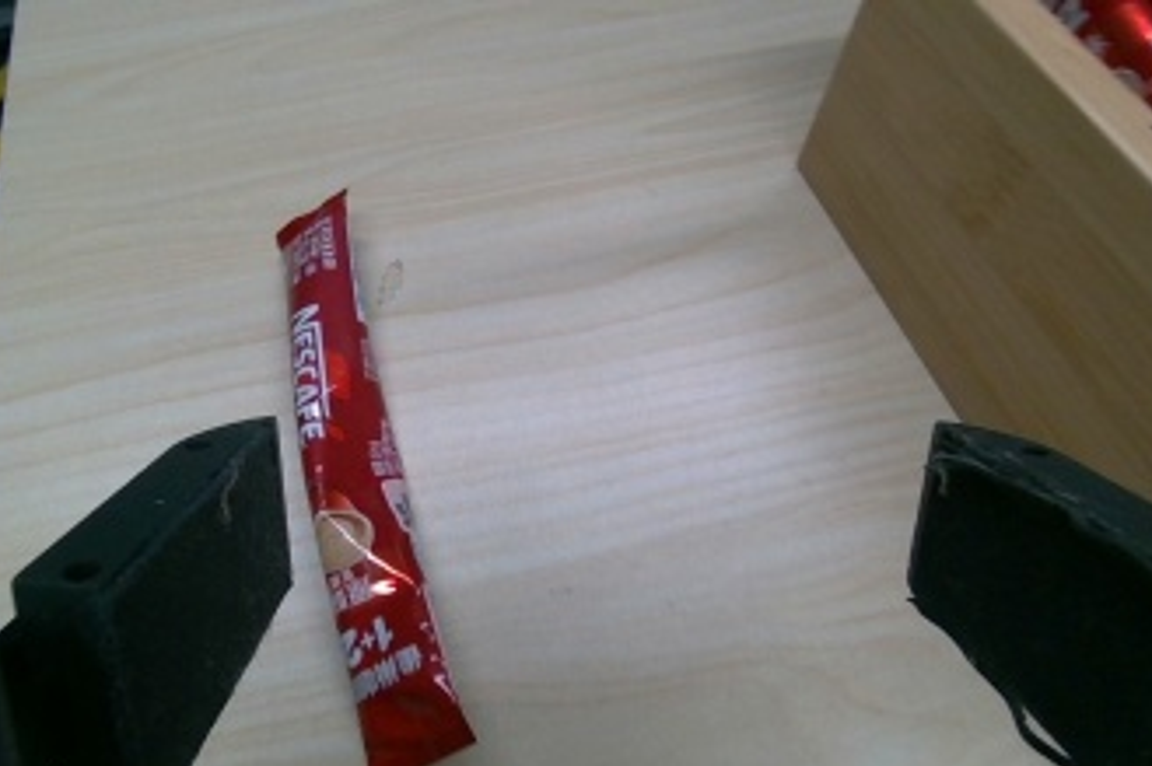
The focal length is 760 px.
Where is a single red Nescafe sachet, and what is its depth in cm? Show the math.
Location: (355, 480)
Opposite edges: (310, 501), (403, 481)
Size in pixels = √((403 − 310)² + (501 − 481)²) = 95 px
True size ≈ 2.1 cm
Depth = focal length × true size / size in pixels = 760 × 2.1 / 95 = 16.8 cm
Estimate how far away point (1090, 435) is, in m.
0.156
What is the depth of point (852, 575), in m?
0.172
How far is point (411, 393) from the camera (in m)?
0.196
